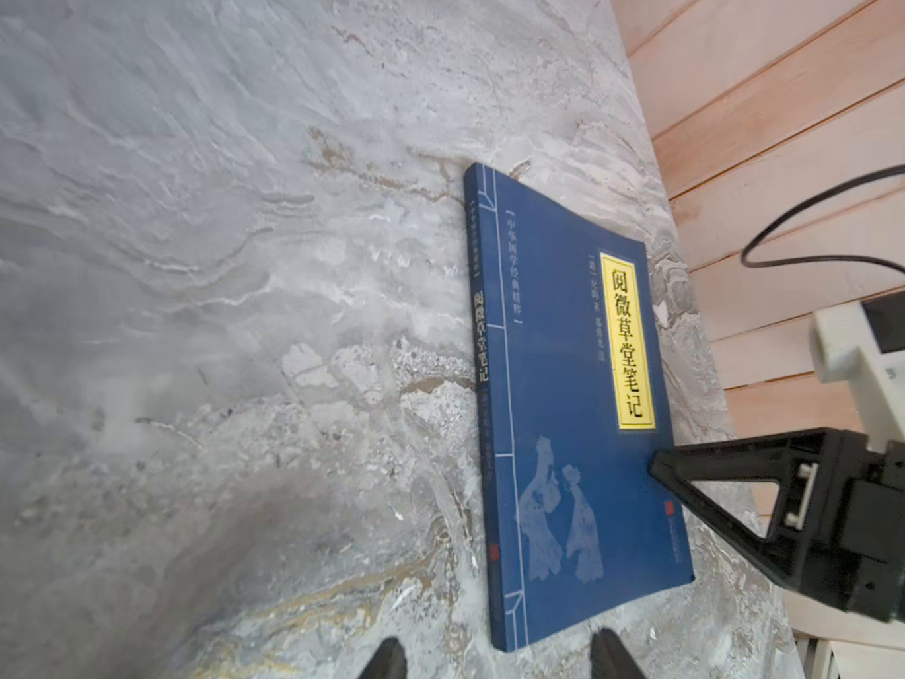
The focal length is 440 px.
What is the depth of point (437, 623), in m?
0.153
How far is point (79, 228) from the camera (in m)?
0.103
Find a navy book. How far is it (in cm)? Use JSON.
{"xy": [583, 523], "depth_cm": 19.9}
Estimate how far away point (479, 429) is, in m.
0.178
